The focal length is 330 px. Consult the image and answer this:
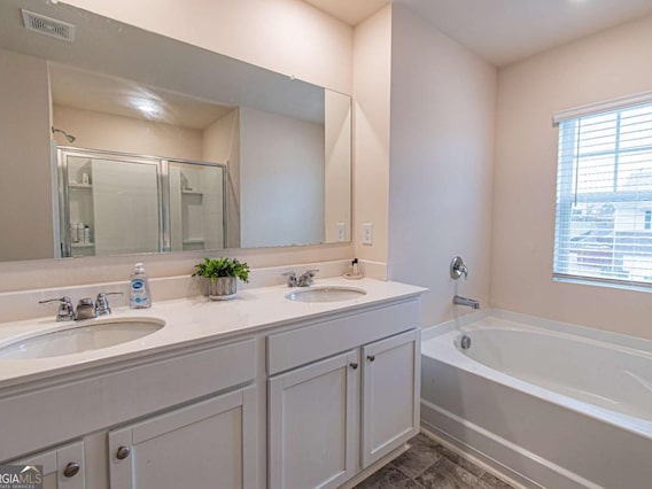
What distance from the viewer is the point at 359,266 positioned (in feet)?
6.83

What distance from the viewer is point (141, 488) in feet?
3.14

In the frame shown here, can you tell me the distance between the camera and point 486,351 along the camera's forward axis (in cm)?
239

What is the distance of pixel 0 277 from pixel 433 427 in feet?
7.13

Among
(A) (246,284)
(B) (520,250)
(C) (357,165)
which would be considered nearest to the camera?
(A) (246,284)

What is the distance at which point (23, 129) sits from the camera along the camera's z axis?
1.21m

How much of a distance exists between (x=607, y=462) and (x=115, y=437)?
1821 millimetres

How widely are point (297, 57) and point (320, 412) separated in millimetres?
1829

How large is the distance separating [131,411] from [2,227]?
32.5 inches

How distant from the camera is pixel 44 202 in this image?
1252mm

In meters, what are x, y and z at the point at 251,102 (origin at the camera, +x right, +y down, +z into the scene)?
(-0.39, -0.75, 1.75)

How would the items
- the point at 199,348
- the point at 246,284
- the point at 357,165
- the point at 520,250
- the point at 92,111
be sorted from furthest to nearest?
the point at 520,250 → the point at 357,165 → the point at 246,284 → the point at 92,111 → the point at 199,348

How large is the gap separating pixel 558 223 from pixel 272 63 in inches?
86.2

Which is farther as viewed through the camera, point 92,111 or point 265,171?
point 265,171

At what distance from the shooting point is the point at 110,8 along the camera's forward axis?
136 centimetres

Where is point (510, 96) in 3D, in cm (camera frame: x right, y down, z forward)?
(144, -115, 252)

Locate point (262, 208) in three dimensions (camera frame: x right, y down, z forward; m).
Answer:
(-0.34, -0.20, 1.81)

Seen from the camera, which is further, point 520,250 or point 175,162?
point 520,250

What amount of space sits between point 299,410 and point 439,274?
1.39m

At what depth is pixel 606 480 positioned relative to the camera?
1.32 metres

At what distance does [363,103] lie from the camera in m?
2.05

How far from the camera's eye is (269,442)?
1200 millimetres

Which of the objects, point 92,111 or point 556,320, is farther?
point 556,320
